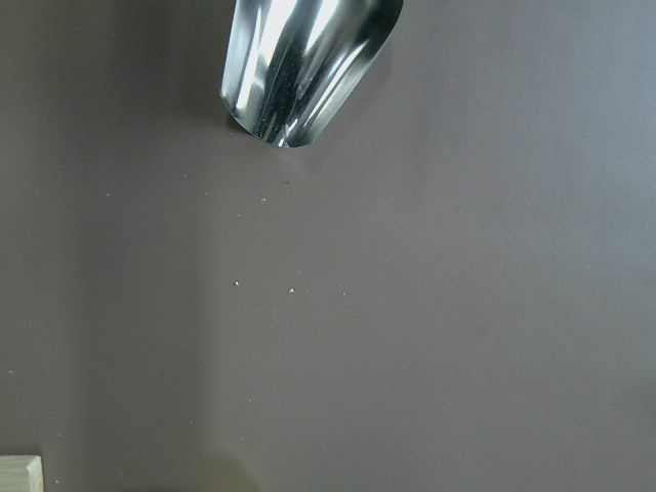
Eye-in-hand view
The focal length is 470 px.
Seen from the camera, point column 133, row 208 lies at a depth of 33 centimetres.
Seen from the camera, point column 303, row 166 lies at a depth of 33 centimetres.
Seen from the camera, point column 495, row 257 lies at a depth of 35 centimetres.
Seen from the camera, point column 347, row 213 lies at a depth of 34 centimetres.
